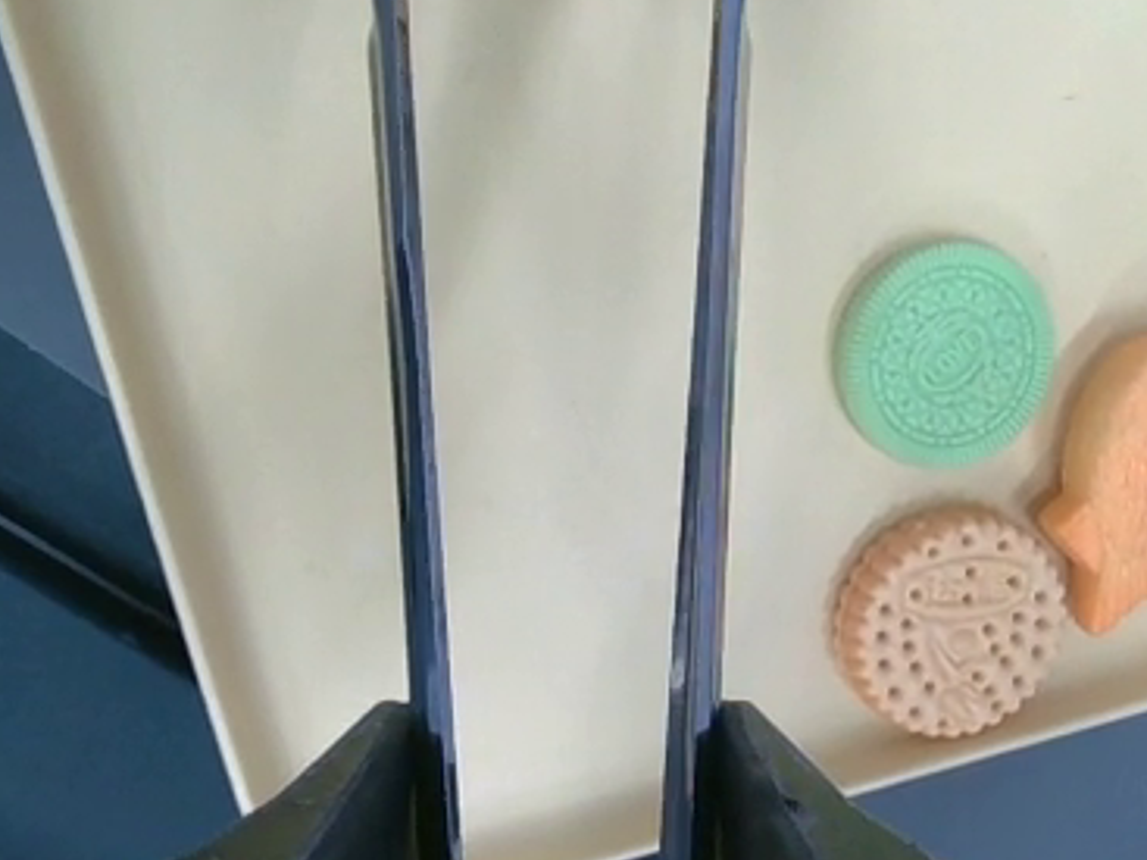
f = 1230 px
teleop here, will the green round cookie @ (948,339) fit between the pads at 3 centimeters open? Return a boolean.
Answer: False
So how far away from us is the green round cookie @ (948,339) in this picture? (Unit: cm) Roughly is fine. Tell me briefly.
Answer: Roughly 24 centimeters from the viewpoint.
